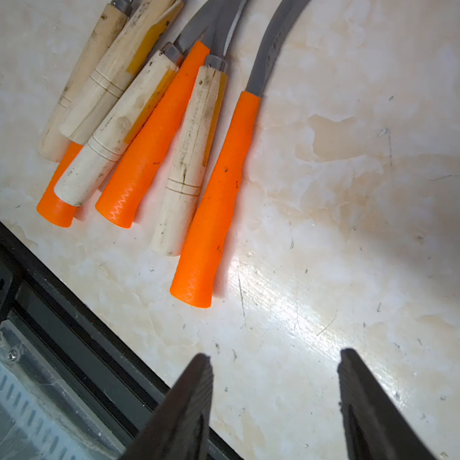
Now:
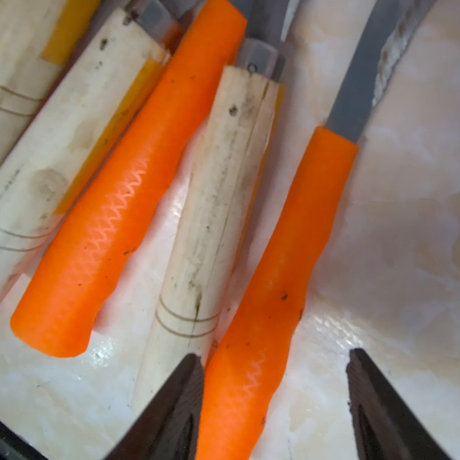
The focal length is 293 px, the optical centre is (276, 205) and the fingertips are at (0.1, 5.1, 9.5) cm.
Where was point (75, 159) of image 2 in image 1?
[135, 113]
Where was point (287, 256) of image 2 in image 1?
[228, 150]
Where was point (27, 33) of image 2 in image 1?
[122, 60]
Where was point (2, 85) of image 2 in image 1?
[110, 81]
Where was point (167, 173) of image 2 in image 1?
[177, 121]
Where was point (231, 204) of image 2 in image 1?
[200, 123]
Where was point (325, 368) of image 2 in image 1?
[257, 225]
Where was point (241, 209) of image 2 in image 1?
[205, 128]
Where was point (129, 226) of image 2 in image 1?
[157, 148]
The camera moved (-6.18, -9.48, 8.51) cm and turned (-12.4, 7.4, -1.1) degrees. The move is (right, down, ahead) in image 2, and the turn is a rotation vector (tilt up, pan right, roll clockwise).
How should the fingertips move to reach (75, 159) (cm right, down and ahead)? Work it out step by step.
In image 1: (135, 113)
Lens distortion: small, but non-square pixels can throw off triangulation
Depth ≈ 9.8 cm
Right of the camera ≈ -6.8 cm
Down from the camera ≈ -1.4 cm
From the fingertips = (right, down, depth) − fingertips = (-6.8, -1.4, 9.8) − (0.1, 5.1, 9.5) = (-6.9, -6.5, 0.3) cm
Between the fingers? no
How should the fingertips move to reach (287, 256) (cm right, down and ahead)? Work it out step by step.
In image 1: (228, 150)
Lens distortion: small
Corrected for the turn = (228, 150) rotated by (12.4, -7.4, 1.1) degrees = (185, 76)
Disparity in y = 76 − 256 = -180 px
Pixels from centre = 76 − 205 = -129 px
Depth = (focal length × move down − pixels from centre × move ahead) ÷ disparity = (293 × (-9.48) − (-129) × 8.51) ÷ (-180) = (-2777.64 − (-1097.79)) ÷ (-180) = -1679.85 ÷ (-180) = 9.3 cm
Right of the camera = (x − centre x) × depth ÷ focal length = (287 − 276) × 9.3 ÷ 293 = 0.3 cm
Down from the camera = (y − centre y) × depth ÷ focal length = (256 − 205) × 9.3 ÷ 293 = 1.6 cm
From the fingertips = (right, down, depth) − fingertips = (0.3, 1.6, 9.3) − (0.1, 5.1, 9.5) = (0.2, -3.5, -0.2) cm
Between the fingers? no
